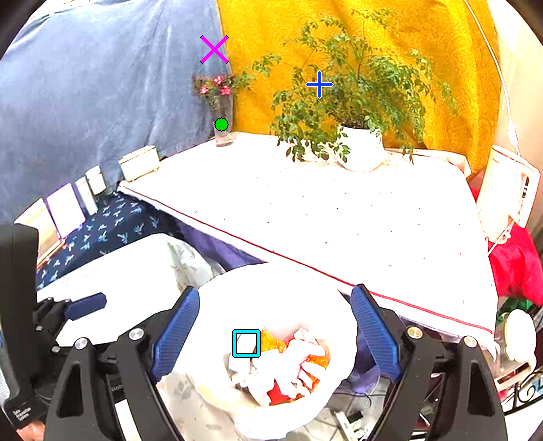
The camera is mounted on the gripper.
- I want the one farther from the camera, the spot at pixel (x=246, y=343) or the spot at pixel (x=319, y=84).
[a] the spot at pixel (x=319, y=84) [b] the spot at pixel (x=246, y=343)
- a
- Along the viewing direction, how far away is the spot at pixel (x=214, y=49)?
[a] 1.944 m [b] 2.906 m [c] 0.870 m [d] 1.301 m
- c
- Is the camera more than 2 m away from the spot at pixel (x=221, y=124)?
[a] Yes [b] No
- b
